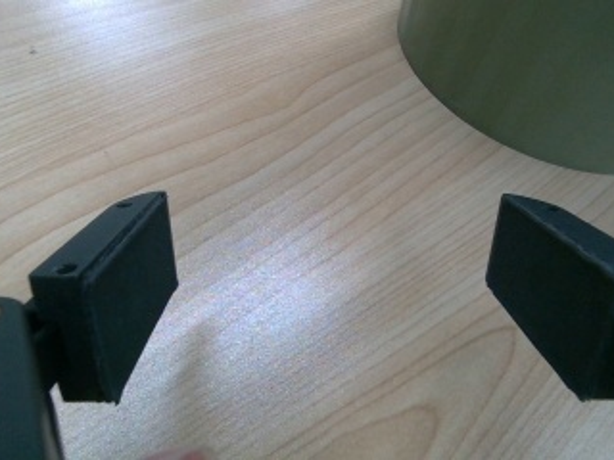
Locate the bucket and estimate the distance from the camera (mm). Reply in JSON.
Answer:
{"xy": [565, 77], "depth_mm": 143}

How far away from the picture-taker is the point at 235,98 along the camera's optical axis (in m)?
0.178

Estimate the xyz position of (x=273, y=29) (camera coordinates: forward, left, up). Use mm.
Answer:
(205, 17, 99)

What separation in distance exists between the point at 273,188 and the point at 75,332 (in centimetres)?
9.6

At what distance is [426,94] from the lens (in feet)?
0.627

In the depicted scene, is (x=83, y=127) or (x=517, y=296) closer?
(x=517, y=296)

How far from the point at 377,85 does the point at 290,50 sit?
45 millimetres

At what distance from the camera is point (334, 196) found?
0.156 metres

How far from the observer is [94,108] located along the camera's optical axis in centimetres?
16.8

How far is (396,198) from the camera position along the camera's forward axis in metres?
0.159

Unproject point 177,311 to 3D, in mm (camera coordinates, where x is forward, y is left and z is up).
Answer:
(129, 40, -25)

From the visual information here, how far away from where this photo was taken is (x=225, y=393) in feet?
0.388

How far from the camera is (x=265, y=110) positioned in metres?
0.176

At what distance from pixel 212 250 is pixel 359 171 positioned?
6.5 cm

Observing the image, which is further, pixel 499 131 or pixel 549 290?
pixel 499 131

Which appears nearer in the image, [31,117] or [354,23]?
[31,117]

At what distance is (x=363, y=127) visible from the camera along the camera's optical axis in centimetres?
17.7
